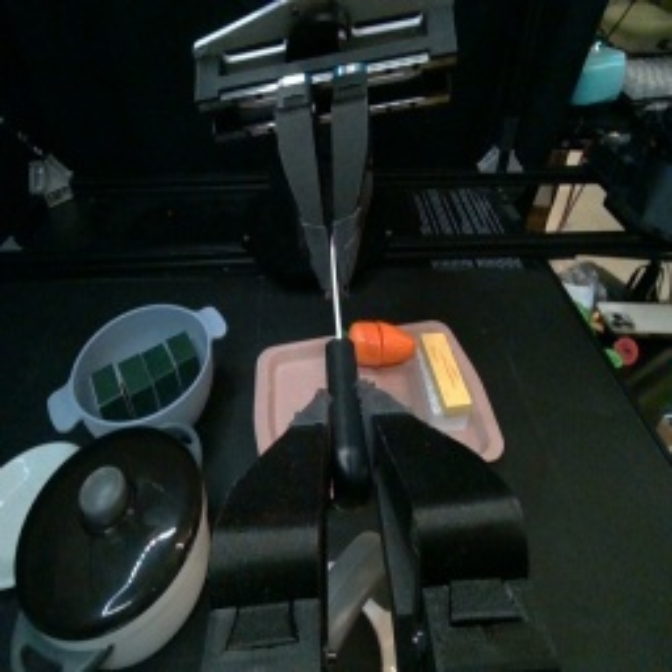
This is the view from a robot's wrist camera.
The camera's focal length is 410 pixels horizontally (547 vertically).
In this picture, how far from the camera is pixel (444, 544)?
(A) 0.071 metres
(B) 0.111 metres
(A) 0.071 metres
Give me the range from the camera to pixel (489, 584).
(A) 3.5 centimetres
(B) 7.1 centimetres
(B) 7.1 centimetres
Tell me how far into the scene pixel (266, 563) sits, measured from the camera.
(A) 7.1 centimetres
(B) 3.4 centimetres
(A) 7.1 centimetres
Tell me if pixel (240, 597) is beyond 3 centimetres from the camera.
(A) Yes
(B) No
(A) Yes
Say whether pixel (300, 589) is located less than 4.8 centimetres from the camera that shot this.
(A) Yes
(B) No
(B) No
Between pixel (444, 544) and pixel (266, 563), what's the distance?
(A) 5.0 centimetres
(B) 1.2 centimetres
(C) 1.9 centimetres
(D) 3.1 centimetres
(D) 3.1 centimetres
